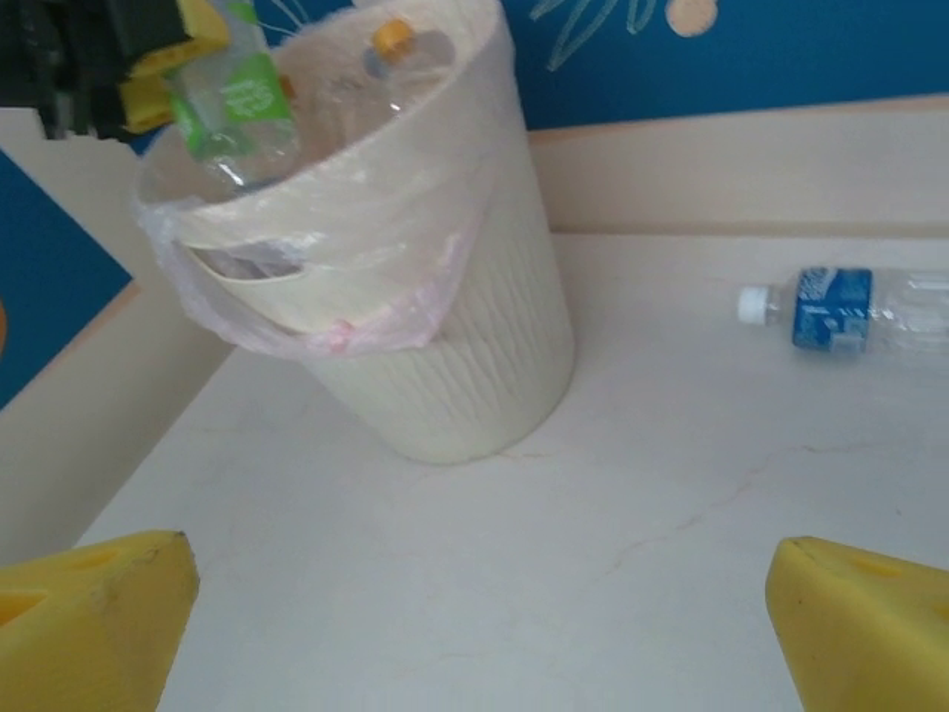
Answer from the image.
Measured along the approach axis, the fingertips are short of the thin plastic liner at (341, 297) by 25.5 centimetres.
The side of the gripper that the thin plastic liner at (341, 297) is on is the left.
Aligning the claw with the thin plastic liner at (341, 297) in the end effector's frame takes 8.1 centimetres left and 5.2 centimetres down.
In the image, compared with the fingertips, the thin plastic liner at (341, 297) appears higher.
